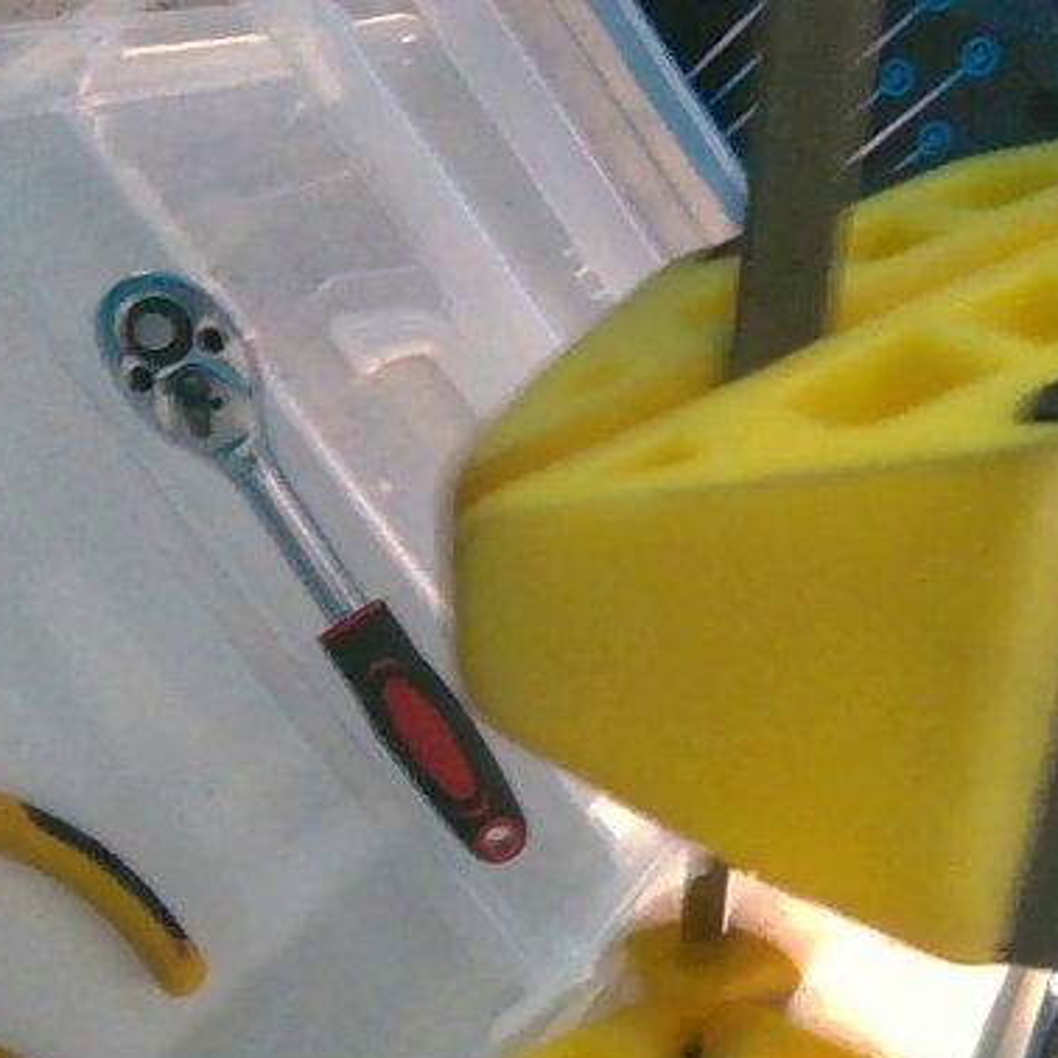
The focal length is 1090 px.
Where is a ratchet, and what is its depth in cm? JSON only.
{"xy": [424, 734], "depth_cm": 24.4}
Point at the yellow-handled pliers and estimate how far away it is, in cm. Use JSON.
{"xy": [79, 883], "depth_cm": 25.7}
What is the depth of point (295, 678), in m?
0.32
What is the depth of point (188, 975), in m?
0.27
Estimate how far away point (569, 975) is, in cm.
35.5
